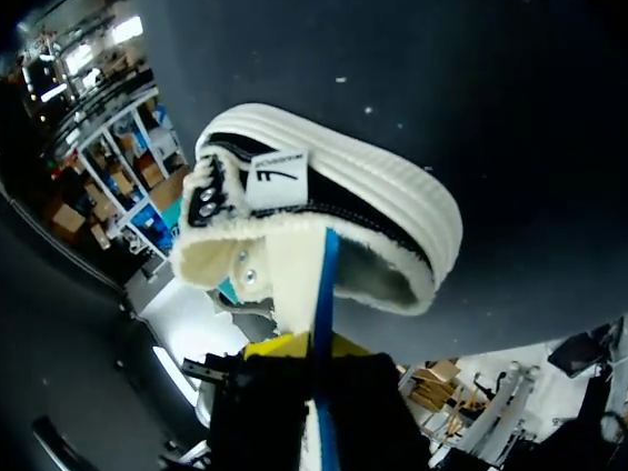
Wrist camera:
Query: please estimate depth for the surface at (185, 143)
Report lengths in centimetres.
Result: 44.1 cm
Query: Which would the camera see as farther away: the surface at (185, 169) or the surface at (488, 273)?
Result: The surface at (185, 169)
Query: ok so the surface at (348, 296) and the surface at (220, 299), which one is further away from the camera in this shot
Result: The surface at (220, 299)
